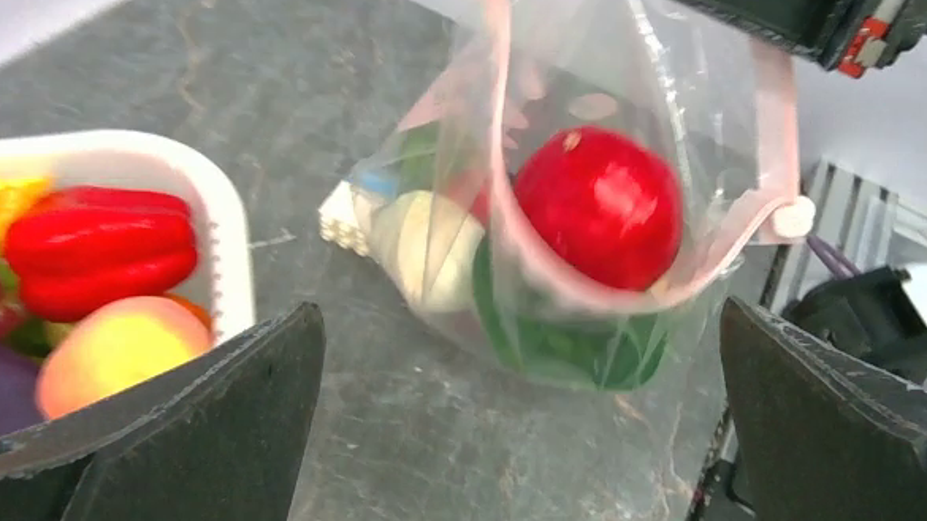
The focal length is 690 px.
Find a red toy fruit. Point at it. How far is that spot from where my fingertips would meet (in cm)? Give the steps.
Where the fingertips would meet: pixel (519, 317), depth ~ 14.9 cm
Red toy fruit: pixel (598, 208), depth ~ 25.4 cm
Forward = object depth - fingertip depth = 25.4 - 14.9 = 10.5 cm
Right of the fingertips ~ 2.8 cm
Down from the fingertips ~ -2.7 cm
Total distance = sqrt(forward**2 + right**2 + down**2) = sqrt(10.5**2 + 2.8**2 + (-2.7)**2) = 11.2 cm
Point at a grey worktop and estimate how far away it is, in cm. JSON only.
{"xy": [132, 54], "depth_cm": 65.7}
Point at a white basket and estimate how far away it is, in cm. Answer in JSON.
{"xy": [224, 208], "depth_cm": 38.7}
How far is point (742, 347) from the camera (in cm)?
13.5
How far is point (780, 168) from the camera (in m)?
0.261
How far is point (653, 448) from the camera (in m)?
0.501
